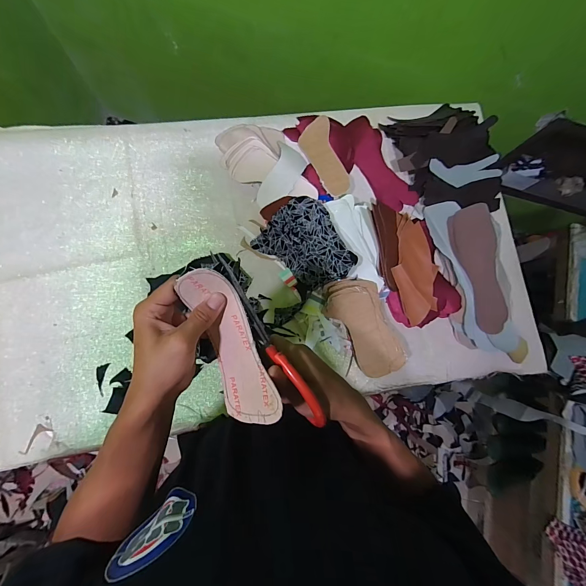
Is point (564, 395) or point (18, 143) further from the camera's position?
point (564, 395)

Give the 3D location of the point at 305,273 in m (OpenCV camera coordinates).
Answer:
(0.024, -0.038, 0.598)

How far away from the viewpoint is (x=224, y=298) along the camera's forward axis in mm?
298

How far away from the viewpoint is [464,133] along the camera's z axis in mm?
610

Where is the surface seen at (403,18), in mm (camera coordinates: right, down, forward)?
(270, -668, 747)

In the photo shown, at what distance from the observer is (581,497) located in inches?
27.46

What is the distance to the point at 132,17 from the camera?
88.9cm

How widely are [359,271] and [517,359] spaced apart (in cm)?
36.2

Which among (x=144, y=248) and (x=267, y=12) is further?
(x=267, y=12)

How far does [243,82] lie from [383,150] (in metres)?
0.586

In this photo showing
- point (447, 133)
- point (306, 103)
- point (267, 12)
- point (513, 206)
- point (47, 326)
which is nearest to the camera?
point (47, 326)

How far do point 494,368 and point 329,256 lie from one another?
1.371ft

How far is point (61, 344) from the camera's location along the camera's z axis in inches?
21.19

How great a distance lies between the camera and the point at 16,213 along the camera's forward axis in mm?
559

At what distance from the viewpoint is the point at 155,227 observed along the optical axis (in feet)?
1.937

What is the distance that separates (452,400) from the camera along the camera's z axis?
1.312 meters

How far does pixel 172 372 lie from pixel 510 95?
1138 mm

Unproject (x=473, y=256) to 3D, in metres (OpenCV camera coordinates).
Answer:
(0.361, -0.072, 0.613)

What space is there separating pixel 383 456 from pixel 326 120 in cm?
60.2

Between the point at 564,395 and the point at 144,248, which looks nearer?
the point at 144,248

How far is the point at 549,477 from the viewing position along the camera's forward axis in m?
0.761

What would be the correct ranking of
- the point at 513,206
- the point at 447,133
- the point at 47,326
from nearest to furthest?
the point at 47,326, the point at 447,133, the point at 513,206

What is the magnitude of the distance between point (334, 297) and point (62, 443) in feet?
1.723
